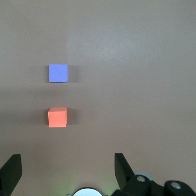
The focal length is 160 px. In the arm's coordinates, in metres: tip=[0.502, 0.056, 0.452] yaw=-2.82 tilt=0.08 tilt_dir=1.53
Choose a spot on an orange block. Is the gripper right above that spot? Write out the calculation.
Orange block: pixel (57, 117)
Where the gripper would land: (78, 91)
Gap right in the image ≈ -0.073 m
Gap up in the image ≈ -0.086 m
Image right, in the arm's axes = (cos(yaw), sin(yaw)) = (cos(-2.82), sin(-2.82)) = (-0.949, -0.316)
Image up, in the arm's axes = (-sin(yaw), cos(yaw)) = (0.316, -0.949)
Move = gap right * image right + gap up * image up = -0.073 * (-0.949, -0.316) + (-0.086) * (0.316, -0.949) = (0.042, 0.105) m
New position = tip + move = (0.502, 0.056) + (0.042, 0.105) = (0.544, 0.161) m
Length of the move = sqrt(0.042^2 + 0.105^2) = 0.113 m
Lined up (within 0.02 m)? 0.113 >= 0.02, so no
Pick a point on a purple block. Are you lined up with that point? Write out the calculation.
Purple block: pixel (58, 73)
Where the gripper would land: (78, 91)
Gap right in the image ≈ -0.064 m
Gap up in the image ≈ 0.072 m
Image right, in the arm's axes = (cos(yaw), sin(yaw)) = (cos(-2.82), sin(-2.82)) = (-0.949, -0.316)
Image up, in the arm's axes = (-sin(yaw), cos(yaw)) = (0.316, -0.949)
Move = gap right * image right + gap up * image up = -0.064 * (-0.949, -0.316) + 0.072 * (0.316, -0.949) = (0.083, -0.048) m
New position = tip + move = (0.502, 0.056) + (0.083, -0.048) = (0.585, 0.008) m
Length of the move = sqrt(0.083^2 + (-0.048)^2) = 0.096 m
Lined up (within 0.02 m)? 0.096 >= 0.02, so no
